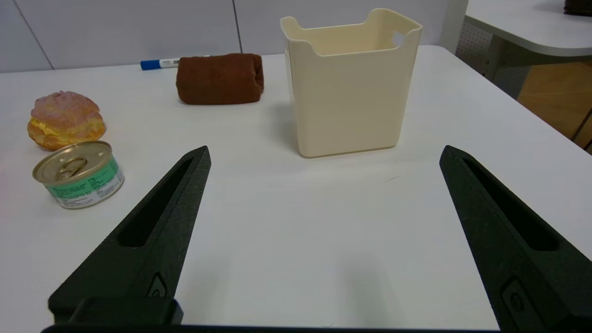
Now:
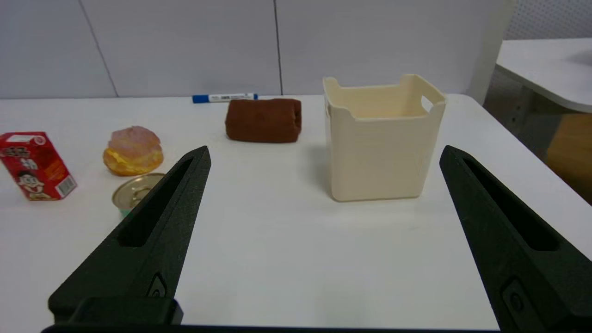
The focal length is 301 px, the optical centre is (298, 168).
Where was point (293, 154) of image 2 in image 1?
[256, 114]
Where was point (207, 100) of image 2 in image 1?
[158, 65]
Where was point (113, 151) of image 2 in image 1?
[38, 121]
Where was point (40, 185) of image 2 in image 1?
out of view
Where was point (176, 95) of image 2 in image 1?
[122, 63]
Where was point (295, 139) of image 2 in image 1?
[257, 99]
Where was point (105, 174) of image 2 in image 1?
[34, 151]
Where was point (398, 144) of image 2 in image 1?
[370, 84]
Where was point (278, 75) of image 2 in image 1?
[235, 34]
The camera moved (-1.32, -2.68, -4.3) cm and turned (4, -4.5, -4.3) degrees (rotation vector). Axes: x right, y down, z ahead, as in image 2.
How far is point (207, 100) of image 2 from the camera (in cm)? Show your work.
Same point in image 1: (158, 65)
Lens distortion: small
With the camera's turn undone = (158, 65) rotated by (-4, 4.5, 4.3) degrees = (195, 82)
Disparity in y = 82 - 100 = -18 px
Pixels from centre = 82 - 168 = -86 px
Depth = (focal length · move down - pixels from centre · move ahead) / disparity = (301 · (-2.68) - (-86) · (-4.3)) / (-18) = (-806.68 - 369.8) / (-18) = -1176.48 / (-18) = 65.4 cm
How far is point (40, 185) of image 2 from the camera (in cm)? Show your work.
Same point in image 1: out of view, so can't triangulate
Depth ≈ 37.7 cm
